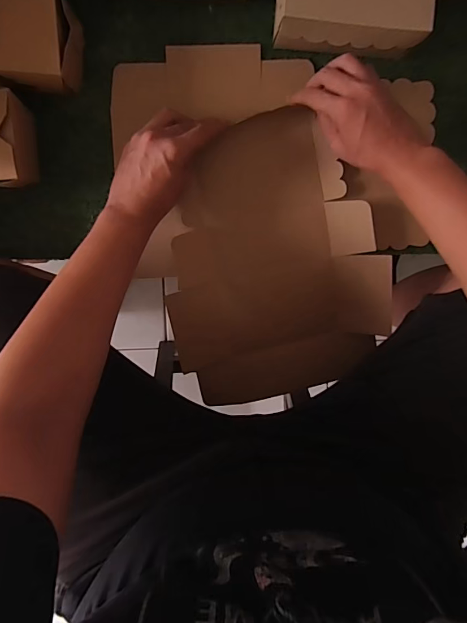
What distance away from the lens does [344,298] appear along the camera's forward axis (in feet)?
1.892

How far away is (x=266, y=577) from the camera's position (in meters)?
0.276

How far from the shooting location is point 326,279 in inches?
22.53

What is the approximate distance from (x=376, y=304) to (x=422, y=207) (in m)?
0.171

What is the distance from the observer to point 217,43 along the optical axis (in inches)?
19.82

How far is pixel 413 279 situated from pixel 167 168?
47.8cm

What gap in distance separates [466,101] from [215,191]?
357 mm

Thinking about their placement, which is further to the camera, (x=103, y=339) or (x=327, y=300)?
(x=327, y=300)

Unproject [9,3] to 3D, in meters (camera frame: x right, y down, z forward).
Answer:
(-0.237, -0.327, 0.404)

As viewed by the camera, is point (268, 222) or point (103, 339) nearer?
point (103, 339)

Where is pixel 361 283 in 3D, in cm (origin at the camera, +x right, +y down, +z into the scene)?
(17.6, -4.0, 55.6)

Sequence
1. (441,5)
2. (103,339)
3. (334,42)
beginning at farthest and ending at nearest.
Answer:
(441,5)
(334,42)
(103,339)

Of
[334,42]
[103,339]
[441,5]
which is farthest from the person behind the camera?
[441,5]

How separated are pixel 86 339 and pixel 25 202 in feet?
0.860

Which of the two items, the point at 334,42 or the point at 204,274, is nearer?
the point at 334,42

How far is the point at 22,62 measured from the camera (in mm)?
426

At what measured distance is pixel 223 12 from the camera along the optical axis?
48.4cm

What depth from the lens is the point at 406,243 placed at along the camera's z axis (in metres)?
0.553

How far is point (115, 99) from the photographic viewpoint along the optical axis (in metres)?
0.495

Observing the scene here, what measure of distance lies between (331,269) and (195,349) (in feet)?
0.730

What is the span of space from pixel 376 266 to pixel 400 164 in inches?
5.72

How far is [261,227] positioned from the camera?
21.50 inches

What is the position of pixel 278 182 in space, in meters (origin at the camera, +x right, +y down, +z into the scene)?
(0.059, -0.170, 0.521)
